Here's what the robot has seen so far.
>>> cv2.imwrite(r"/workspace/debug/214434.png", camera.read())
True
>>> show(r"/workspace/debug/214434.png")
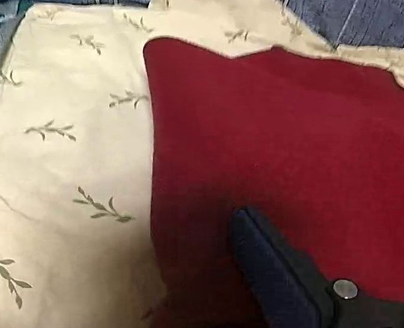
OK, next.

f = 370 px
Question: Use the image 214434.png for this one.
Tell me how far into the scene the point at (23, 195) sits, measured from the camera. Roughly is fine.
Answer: 5 in.

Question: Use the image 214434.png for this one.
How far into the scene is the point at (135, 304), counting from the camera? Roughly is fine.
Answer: Depth: 5 in.

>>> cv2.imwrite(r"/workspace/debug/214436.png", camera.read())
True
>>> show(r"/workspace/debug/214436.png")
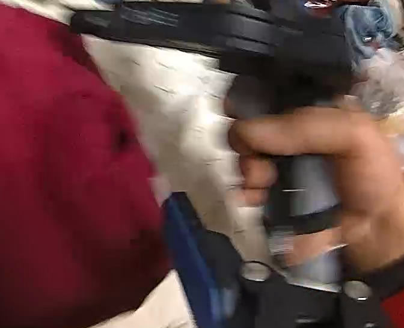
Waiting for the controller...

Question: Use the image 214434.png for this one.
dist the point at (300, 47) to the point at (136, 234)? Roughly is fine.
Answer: approx 8 in

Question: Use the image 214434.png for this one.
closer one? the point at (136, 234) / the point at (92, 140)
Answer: The point at (136, 234) is nearer.

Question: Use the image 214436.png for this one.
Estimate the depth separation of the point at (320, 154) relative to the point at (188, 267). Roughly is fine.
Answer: The point at (320, 154) is 3 in farther back.

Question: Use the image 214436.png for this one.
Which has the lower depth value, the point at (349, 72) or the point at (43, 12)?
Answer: Pretty sure it's the point at (349, 72).

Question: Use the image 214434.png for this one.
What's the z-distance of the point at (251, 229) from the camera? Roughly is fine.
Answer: The camera is 4 in from the point at (251, 229).

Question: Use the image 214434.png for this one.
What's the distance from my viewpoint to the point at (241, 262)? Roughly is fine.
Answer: Maybe 5 in.

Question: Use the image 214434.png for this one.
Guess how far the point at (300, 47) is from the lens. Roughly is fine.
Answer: The depth is 10 in.

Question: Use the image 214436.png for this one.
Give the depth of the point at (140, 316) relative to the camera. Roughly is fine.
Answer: It's about 9 in away.

